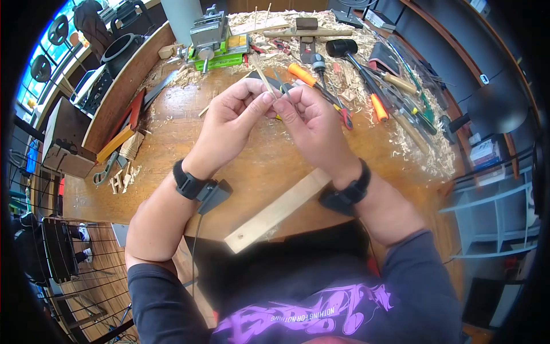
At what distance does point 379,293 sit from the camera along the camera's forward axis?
0.739 ft

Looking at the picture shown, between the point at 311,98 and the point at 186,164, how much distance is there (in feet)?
0.654

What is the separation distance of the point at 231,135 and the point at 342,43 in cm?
43.7

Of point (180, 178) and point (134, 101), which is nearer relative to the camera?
point (180, 178)

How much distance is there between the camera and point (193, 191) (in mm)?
244

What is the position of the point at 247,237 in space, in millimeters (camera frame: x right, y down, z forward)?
(-50, 107, 285)

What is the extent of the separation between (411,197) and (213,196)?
45.1cm

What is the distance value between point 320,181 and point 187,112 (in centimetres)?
34.1

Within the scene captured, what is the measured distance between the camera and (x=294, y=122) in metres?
0.229

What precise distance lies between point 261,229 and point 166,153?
0.883ft

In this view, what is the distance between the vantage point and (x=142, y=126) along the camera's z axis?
1.159 feet

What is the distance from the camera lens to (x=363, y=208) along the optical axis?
278 millimetres

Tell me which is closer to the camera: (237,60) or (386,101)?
(386,101)

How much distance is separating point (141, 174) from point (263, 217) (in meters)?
0.306

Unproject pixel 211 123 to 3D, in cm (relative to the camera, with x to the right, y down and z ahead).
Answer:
(-8.6, -6.7, 21.6)

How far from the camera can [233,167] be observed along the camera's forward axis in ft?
1.114

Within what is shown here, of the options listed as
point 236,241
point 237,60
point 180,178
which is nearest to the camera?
point 180,178

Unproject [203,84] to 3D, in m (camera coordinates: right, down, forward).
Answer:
(-0.190, -0.234, 0.386)

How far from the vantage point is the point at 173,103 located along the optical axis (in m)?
0.371

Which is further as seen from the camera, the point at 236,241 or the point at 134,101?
the point at 134,101

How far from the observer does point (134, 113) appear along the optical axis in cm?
32.4

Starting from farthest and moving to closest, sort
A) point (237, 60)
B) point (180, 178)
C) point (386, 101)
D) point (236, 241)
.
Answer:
point (237, 60), point (386, 101), point (236, 241), point (180, 178)

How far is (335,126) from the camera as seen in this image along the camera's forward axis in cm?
23.0
